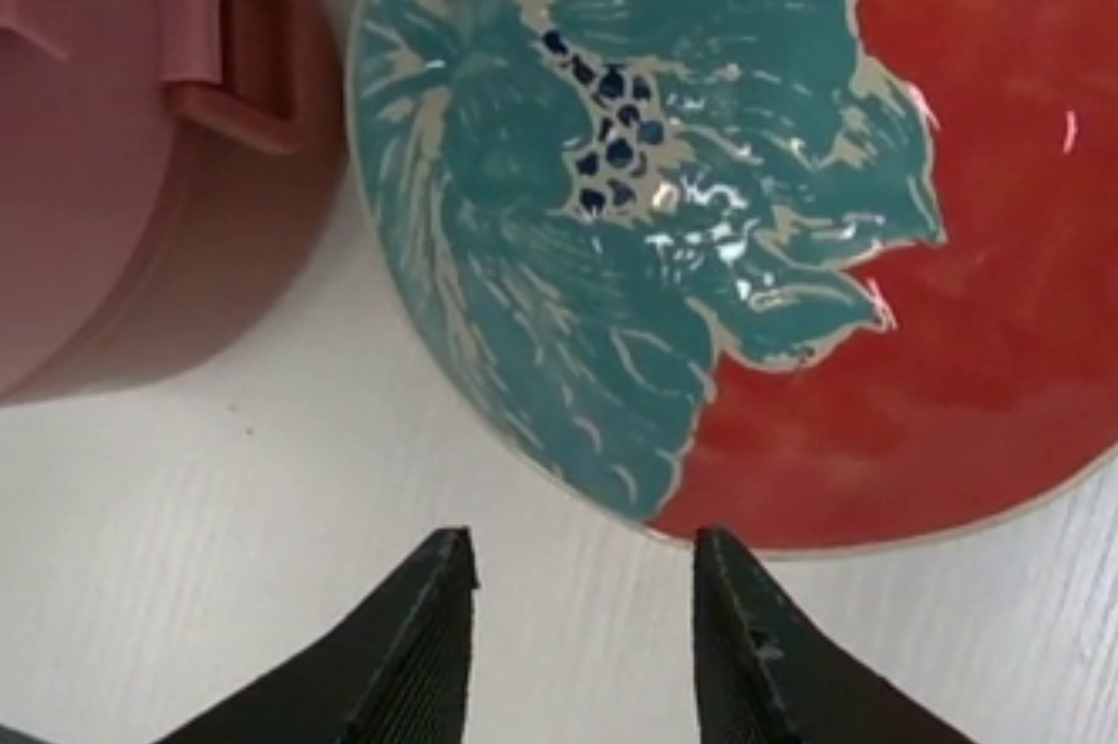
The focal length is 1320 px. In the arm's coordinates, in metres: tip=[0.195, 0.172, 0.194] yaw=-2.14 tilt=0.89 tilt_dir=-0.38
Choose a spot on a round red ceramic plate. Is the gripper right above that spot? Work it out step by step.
Round red ceramic plate: pixel (826, 35)
Going straight down, the gripper lands at: (739, 452)
Offset right in the image ≈ 0.019 m
Offset up in the image ≈ 0.099 m
Image right, in the arm's axes = (cos(yaw), sin(yaw)) = (cos(-2.14), sin(-2.14)) = (-0.539, -0.842)
Image up, in the arm's axes = (-sin(yaw), cos(yaw)) = (0.842, -0.539)
Move = offset right × image right + offset up × image up = 0.019 × (-0.539, -0.842) + 0.099 × (0.842, -0.539) = (0.073, -0.069) m
New position = tip + move = (0.195, 0.172) + (0.073, -0.069) = (0.268, 0.103) m
Distance to move = √(0.073² + (-0.069)²) = 0.100 m
Lined up (within 0.02 m)? 0.100 ≥ 0.02, so no
